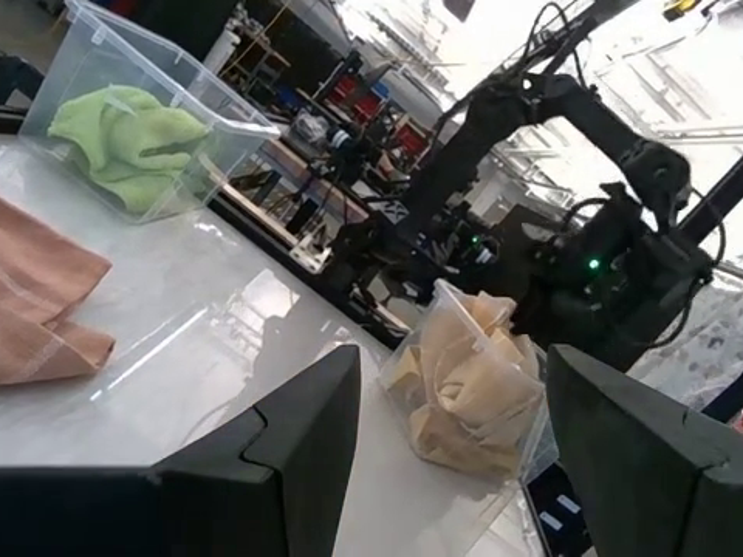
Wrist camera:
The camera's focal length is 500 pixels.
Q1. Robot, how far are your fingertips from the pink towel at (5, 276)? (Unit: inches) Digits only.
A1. 13.4

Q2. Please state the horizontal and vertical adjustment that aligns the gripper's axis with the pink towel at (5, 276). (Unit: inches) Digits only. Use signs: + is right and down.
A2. -10.7, 1.9

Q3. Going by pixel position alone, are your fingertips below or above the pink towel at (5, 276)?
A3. below

